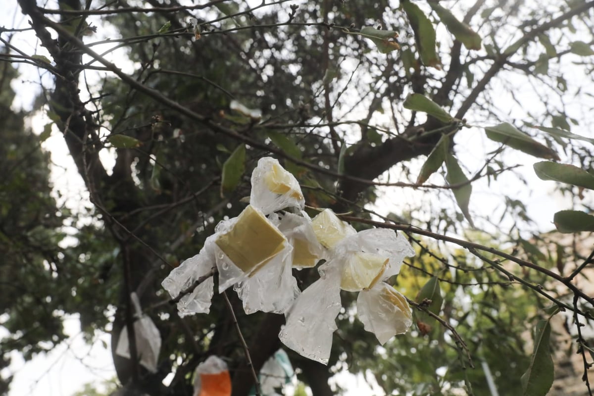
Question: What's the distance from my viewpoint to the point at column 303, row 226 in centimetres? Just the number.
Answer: 39.8

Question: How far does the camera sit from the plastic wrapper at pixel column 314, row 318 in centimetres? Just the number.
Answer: 40.9

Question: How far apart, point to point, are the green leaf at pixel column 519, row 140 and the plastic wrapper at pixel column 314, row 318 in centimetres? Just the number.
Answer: 18.8

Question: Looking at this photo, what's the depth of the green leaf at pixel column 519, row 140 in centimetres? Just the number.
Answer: 39.7

